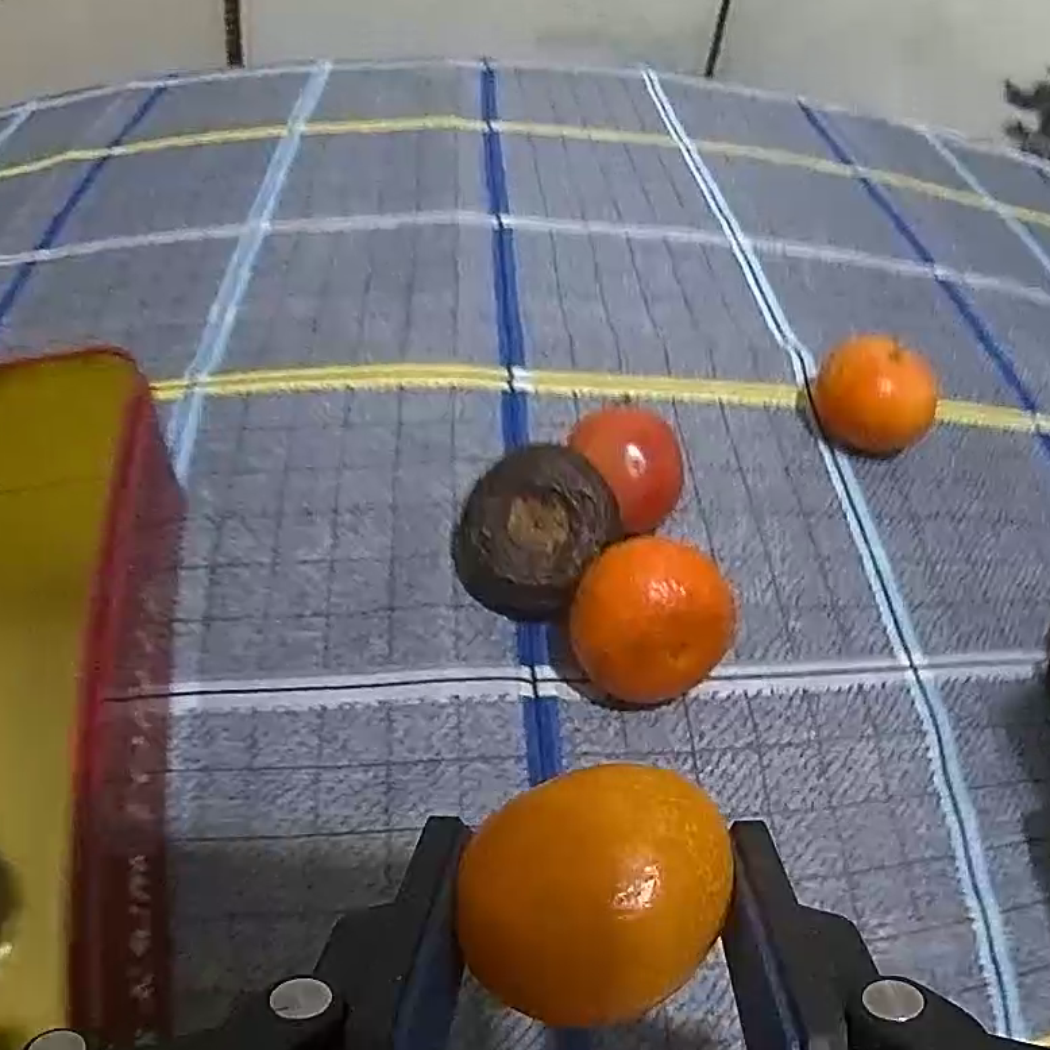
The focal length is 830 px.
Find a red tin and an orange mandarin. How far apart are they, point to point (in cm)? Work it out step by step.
Red tin: at (134, 657), depth ≈ 15.4 cm
Orange mandarin: at (593, 896), depth ≈ 9.3 cm
Difference in the image plane ≈ 9.9 cm
Depth difference = 15.4 - 9.3 = 6.1 cm
Straight-line distance = √(difference in the image plane² + depth difference²) = √(9.9² + 6.1²) = 11.6 cm
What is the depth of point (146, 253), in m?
0.280
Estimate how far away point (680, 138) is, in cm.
39.5
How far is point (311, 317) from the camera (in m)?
0.264
